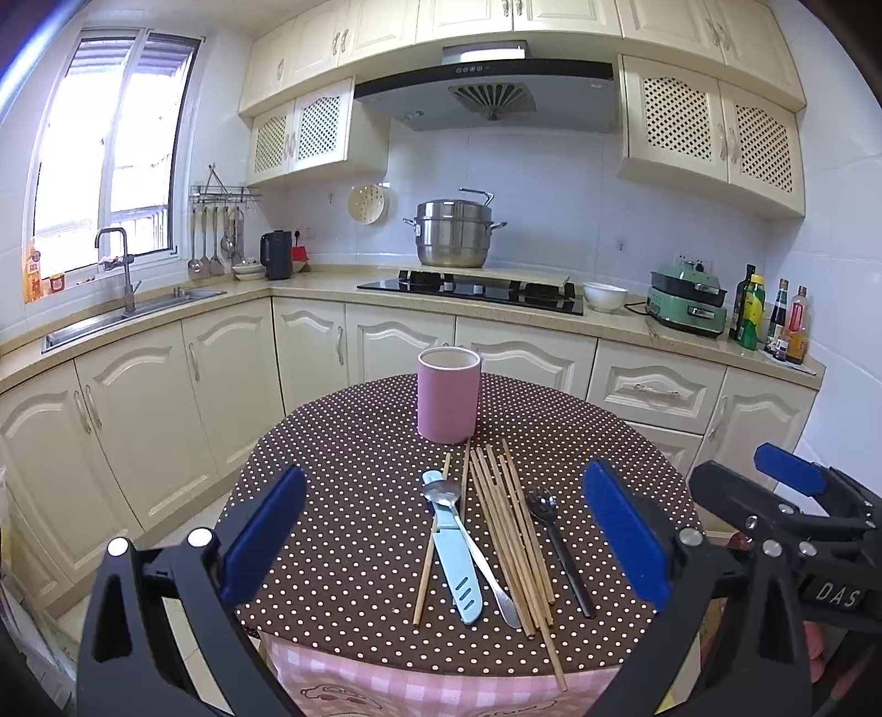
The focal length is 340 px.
Suppose a person claims the pink cup is closer to the lens than the black spoon @ 556,540. Is that person wrong or right?
(A) wrong
(B) right
Answer: (A)
Would a student be correct in claiming the camera is closer to the pink cup than to the metal spoon @ 468,535?
(A) yes
(B) no
Answer: (B)
